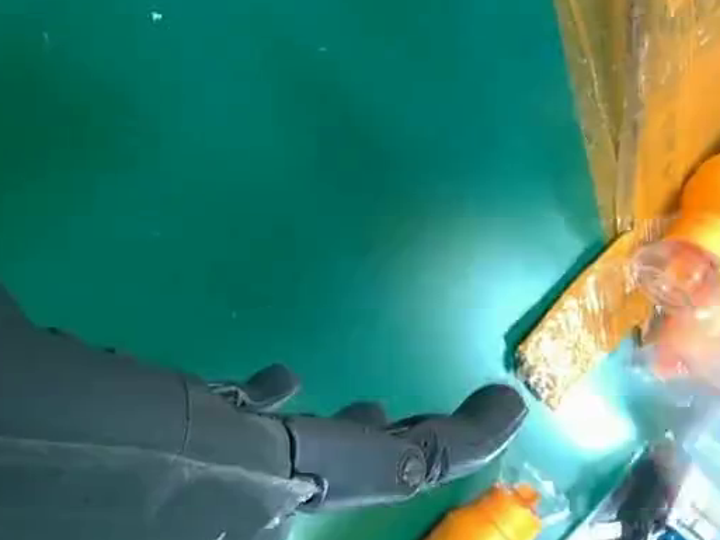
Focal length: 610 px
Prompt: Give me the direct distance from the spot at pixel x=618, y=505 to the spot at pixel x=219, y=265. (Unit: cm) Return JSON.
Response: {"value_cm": 71.8}

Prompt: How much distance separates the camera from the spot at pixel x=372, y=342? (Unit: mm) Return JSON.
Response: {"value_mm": 329}

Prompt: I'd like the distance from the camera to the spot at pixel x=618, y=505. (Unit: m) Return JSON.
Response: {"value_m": 0.768}

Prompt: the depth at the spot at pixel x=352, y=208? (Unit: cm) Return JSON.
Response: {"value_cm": 27.2}

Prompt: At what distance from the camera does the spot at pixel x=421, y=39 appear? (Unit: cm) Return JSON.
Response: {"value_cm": 24.7}

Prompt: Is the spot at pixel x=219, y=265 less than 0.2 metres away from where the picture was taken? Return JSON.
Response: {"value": false}

